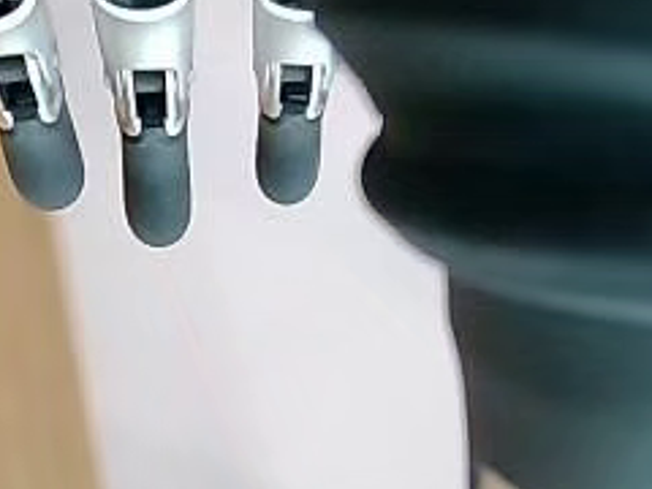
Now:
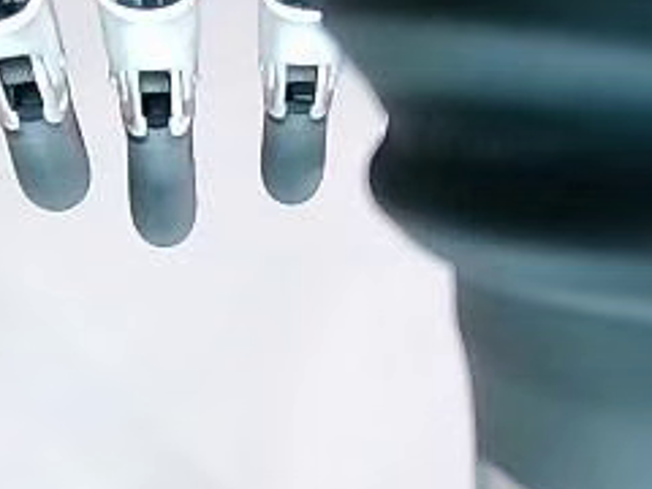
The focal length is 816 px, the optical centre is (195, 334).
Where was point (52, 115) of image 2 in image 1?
on the gripper
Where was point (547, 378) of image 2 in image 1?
on the gripper
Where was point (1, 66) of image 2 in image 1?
on the gripper
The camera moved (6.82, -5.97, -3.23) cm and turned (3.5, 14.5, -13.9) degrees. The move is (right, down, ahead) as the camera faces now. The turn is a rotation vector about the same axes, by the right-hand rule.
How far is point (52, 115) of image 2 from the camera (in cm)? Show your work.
Same point in image 1: it moves with the camera, so can't triangulate
Depth ~ 15.2 cm
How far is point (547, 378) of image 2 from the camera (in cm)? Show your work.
Same point in image 1: it moves with the camera, so can't triangulate
Depth ~ 6.4 cm
